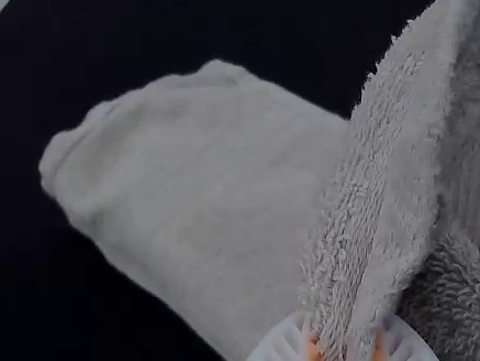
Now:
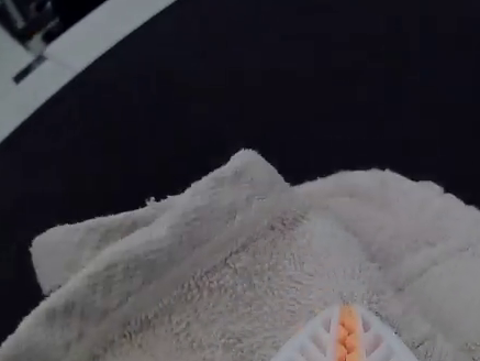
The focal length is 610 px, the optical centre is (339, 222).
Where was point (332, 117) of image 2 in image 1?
[169, 20]
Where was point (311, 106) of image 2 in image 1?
[156, 15]
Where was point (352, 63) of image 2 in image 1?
out of view
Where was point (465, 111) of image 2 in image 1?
[249, 3]
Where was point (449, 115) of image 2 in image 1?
[240, 7]
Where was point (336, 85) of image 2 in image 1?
out of view
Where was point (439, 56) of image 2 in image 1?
out of view
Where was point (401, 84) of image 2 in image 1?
out of view
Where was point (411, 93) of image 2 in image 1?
out of view
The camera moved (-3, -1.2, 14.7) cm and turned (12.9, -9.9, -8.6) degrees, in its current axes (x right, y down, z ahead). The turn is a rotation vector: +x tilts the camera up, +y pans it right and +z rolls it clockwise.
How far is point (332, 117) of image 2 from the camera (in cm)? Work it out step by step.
In image 1: (169, 20)
Lens distortion: too large to triangulate
Estimated depth ≈ 27.7 cm
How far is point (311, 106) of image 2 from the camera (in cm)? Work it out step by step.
In image 1: (156, 15)
Lens distortion: too large to triangulate
Estimated depth ≈ 29.1 cm
